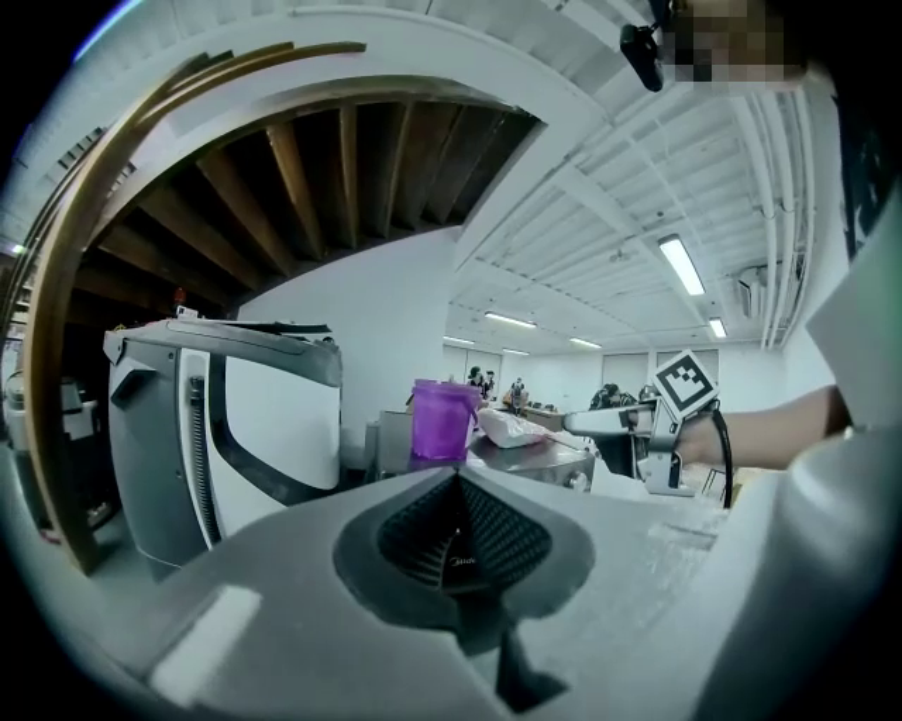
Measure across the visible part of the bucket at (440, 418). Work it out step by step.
Physical size ~ 14.1 cm
Edge pixels: (412, 420), (475, 420)
Size in pixels = 475 - 412 = 63 px
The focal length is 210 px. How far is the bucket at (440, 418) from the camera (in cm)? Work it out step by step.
Distance from the camera = focal length * physical size / size in pixels = 210 * 14.1 / 63 = 47.0 cm
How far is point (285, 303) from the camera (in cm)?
136.1
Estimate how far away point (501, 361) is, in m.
5.30
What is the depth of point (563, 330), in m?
4.60
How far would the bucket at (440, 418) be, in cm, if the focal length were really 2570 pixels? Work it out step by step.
Distance from the camera = focal length * physical size / size in pixels = 2570 * 14.1 / 63 = 575.2 cm
